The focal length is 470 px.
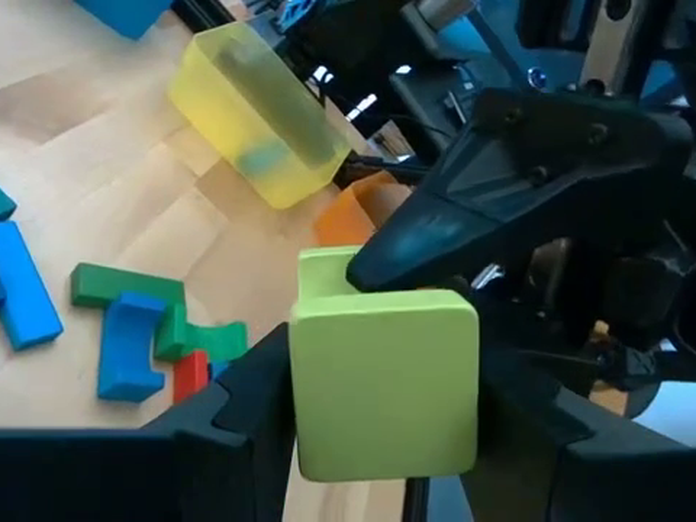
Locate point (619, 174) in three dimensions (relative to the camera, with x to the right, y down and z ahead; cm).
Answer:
(6.5, -2.1, 11.8)

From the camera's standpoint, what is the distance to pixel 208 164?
1.487ft

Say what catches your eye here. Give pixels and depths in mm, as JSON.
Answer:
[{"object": "light green block", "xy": [384, 380], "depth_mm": 77}]

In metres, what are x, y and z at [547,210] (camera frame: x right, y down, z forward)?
(0.049, -0.012, 0.119)

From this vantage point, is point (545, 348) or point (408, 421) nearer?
point (408, 421)

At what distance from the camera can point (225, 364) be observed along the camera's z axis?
0.322m

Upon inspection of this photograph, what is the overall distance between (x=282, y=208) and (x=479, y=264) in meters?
0.398

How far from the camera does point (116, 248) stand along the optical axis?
0.332 m

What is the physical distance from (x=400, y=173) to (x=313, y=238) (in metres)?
0.151

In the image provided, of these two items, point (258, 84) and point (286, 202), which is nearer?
point (286, 202)

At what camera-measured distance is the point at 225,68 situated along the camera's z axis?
0.544 m

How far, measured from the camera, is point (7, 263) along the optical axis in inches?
10.03

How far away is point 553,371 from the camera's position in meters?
0.148

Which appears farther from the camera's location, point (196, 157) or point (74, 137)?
point (196, 157)

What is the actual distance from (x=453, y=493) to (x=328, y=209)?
0.324 meters

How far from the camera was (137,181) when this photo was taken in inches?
14.81

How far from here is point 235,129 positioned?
45.5 cm

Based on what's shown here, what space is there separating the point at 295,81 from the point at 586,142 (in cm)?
47.6
